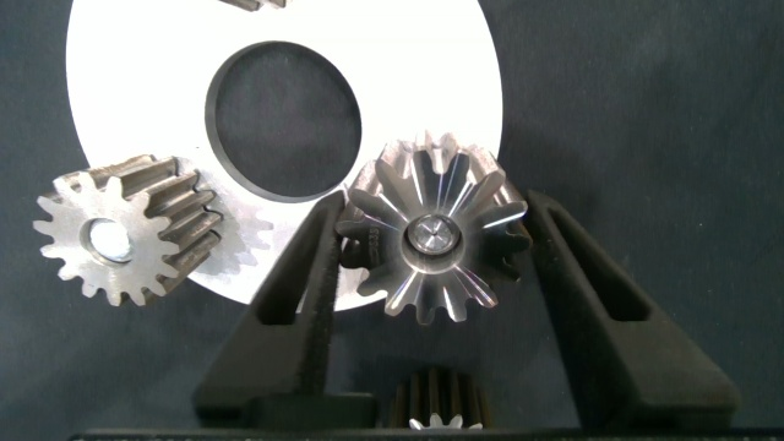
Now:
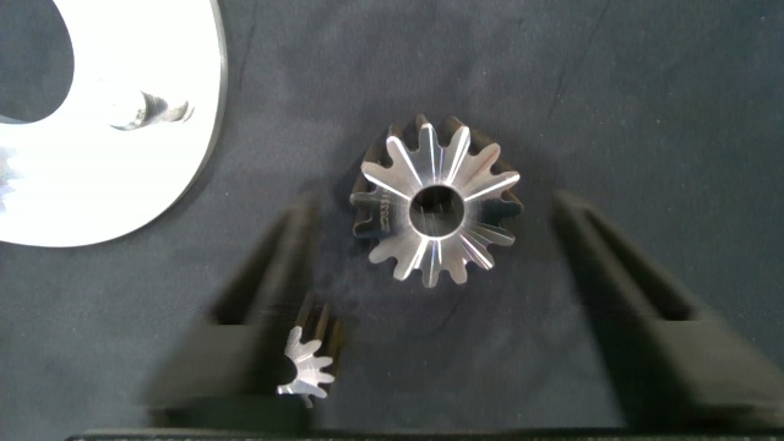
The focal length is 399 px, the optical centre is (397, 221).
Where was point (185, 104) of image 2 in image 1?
hidden
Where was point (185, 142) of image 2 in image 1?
hidden
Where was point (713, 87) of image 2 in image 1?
out of view
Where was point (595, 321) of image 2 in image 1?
on the gripper
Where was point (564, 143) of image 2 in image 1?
[753, 294]
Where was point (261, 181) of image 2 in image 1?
hidden
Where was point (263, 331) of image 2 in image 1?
on the gripper
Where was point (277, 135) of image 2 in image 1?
hidden
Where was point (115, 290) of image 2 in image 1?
hidden
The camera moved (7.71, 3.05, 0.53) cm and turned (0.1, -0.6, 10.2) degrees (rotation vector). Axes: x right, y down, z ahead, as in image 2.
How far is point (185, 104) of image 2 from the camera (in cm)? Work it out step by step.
In image 1: hidden, so can't triangulate
Estimated depth ≈ 12.8 cm
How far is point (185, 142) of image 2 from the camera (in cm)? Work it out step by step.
In image 1: hidden, so can't triangulate
Estimated depth ≈ 13.3 cm
